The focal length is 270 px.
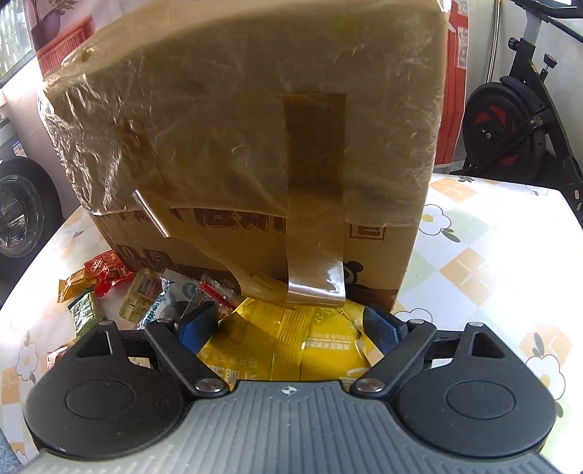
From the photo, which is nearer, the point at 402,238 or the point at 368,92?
the point at 368,92

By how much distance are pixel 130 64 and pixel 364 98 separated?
0.112m

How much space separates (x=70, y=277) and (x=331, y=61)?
358 millimetres

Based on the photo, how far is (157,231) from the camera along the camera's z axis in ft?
0.627

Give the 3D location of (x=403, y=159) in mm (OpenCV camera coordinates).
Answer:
(50, -36, 109)

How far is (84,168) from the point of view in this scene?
16.0 cm

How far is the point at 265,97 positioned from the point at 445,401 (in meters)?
0.120

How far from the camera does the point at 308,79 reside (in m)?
0.093

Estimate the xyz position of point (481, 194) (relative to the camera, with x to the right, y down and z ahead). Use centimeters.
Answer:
(25.2, -6.0, 28.8)

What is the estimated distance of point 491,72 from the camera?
0.792m

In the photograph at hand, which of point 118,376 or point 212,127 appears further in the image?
point 212,127

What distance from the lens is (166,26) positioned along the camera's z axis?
8.0 cm

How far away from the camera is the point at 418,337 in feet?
0.254

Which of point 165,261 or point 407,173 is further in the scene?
point 165,261

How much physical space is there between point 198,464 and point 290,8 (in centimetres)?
12.8

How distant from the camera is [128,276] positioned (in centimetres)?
26.4

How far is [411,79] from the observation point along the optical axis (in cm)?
8.4

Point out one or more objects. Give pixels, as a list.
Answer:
- exercise bike [510,120]
- big yellow snack bag [287,342]
